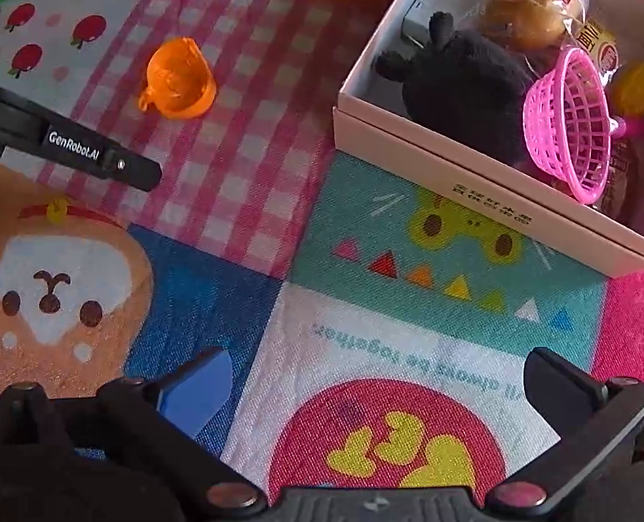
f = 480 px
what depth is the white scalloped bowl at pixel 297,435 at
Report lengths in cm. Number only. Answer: can't see any white scalloped bowl
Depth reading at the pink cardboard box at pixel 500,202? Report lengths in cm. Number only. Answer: 26.8
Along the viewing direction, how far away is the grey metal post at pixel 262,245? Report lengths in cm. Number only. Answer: not in this picture
